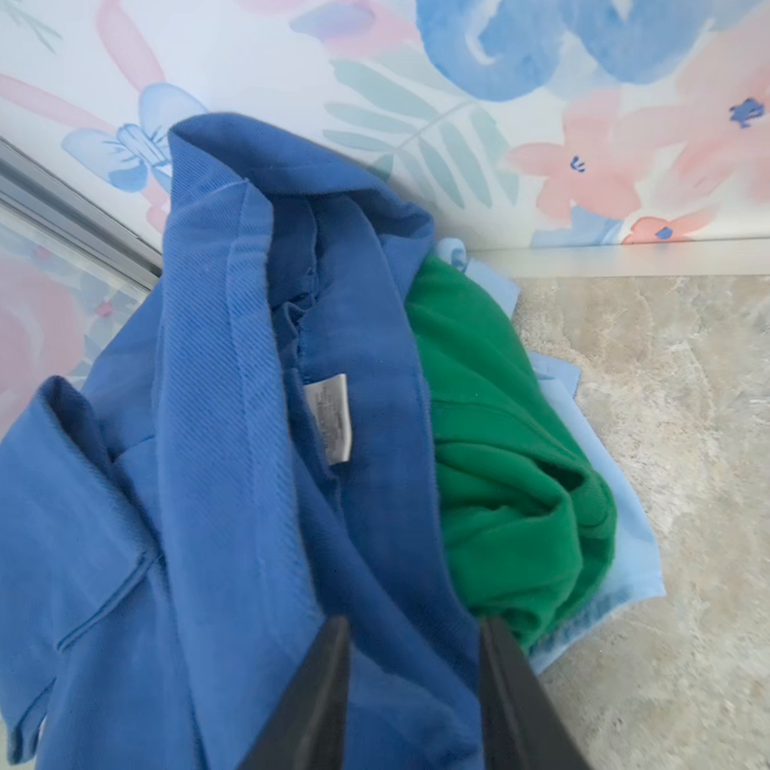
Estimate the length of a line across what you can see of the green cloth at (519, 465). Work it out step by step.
Physical size ≈ 13.3 cm
Edge pixels: (493, 300), (546, 631)
Apparent size = √((546 - 493)² + (631 - 300)²) = 335 px
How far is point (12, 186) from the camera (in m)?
0.32
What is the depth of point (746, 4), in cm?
15.0
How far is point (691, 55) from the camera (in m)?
0.17
